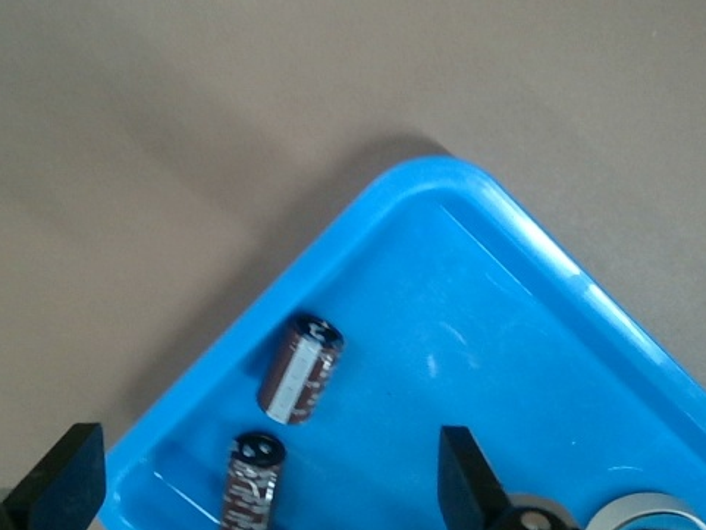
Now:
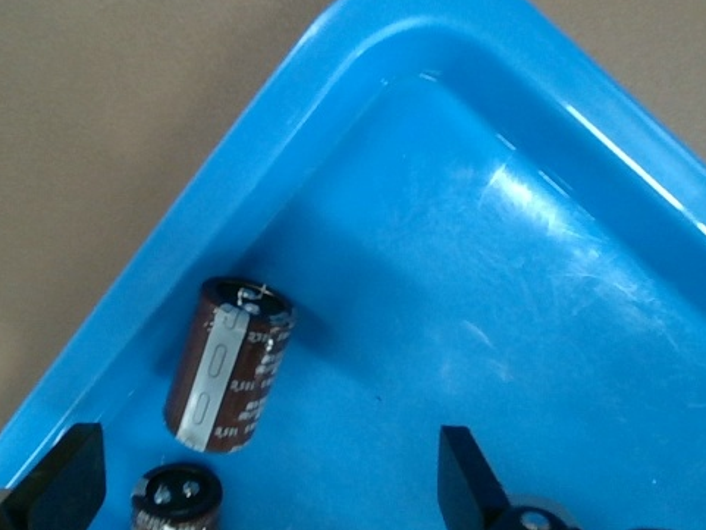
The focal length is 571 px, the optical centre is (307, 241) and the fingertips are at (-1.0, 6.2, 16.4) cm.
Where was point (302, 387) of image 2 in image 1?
[342, 385]
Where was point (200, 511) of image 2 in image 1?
[274, 462]
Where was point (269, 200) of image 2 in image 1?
[335, 275]
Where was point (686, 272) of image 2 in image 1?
[578, 326]
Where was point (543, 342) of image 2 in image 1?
[495, 363]
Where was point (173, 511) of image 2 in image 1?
[258, 461]
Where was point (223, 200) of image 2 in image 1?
[313, 278]
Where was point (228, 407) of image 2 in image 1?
[302, 396]
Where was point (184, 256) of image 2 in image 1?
[285, 307]
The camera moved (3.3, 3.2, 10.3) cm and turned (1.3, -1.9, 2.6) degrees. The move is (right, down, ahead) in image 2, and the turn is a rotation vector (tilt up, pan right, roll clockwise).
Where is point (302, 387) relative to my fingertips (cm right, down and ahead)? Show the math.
In image 1: (342, 385)
Lens distortion: small
Without the rotation = (342, 385) rotated by (-1.3, 1.9, -2.6) degrees = (368, 397)
Shift in x = 368 - 302 = 66 px
Pixels from centre = 368 - 307 = 61 px
Depth = (focal length × move right - pixels from centre × move ahead) / shift = (571 × 3.3 - 61 × 10.3) / 66 = (1884.3 - 628.3) / 66 = 1256 / 66 = 19.0 cm
Right of the camera = (x - centre x) × depth / focal length = (302 - 307) × 19.0 / 571 = -0.2 cm
Down from the camera = (y - centre y) × depth / focal length = (387 - 241) × 19.0 / 571 = 4.9 cm
From the fingertips = (right, down, depth) - fingertips = (-0.2, 4.9, 19.0) - (-1.0, 6.2, 16.4) = (0.8, -1.3, 2.6) cm
Between the fingers? no
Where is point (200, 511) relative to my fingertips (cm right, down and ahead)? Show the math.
In image 1: (274, 462)
Lens distortion: small
Without the rotation = (274, 462) rotated by (-1.3, 1.9, -2.6) degrees = (303, 478)
Shift in x = 303 - 200 = 103 px
Pixels from centre = 303 - 307 = -4 px
Depth = (focal length × move right - pixels from centre × move ahead) / shift = (571 × 3.3 - (-4) × 10.3) / 103 = (1884.3 - (-41.2)) / 103 = 1925.5 / 103 = 18.7 cm
Right of the camera = (x - centre x) × depth / focal length = (200 - 307) × 18.7 / 571 = -3.5 cm
Down from the camera = (y - centre y) × depth / focal length = (511 - 241) × 18.7 / 571 = 8.8 cm
From the fingertips = (right, down, depth) - fingertips = (-3.5, 8.8, 18.7) - (-1.0, 6.2, 16.4) = (-2.5, 2.6, 2.3) cm
Between the fingers? no
